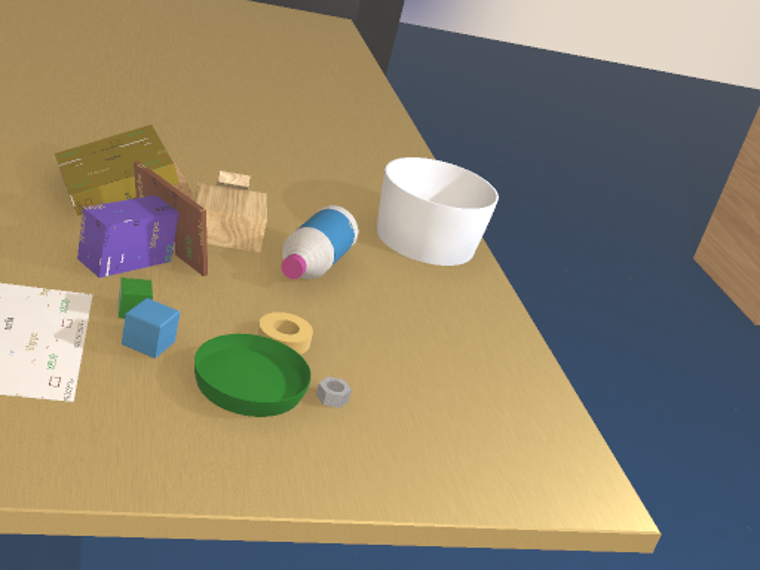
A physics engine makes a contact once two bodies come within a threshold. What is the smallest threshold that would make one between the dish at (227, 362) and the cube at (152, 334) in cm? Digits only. 3.9
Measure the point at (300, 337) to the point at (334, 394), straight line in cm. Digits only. 10.7
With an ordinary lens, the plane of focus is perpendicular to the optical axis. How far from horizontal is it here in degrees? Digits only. 62
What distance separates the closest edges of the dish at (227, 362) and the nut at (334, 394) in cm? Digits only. 1.1
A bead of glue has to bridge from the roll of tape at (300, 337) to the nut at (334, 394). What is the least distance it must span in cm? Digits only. 6.7
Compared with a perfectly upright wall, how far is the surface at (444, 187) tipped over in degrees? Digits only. 6
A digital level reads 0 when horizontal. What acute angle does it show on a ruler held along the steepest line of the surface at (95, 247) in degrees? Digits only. 89
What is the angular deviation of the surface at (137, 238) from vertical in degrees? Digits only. 0
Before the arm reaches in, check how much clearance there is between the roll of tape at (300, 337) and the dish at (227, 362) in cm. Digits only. 1.0
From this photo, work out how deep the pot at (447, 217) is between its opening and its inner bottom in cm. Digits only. 9.4
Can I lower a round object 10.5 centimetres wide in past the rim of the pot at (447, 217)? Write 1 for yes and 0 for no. 1
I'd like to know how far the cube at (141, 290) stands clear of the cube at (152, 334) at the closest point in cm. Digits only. 1.8
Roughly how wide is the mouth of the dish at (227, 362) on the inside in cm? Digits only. 12.6
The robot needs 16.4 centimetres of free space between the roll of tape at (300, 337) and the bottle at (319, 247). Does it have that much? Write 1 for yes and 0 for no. 0
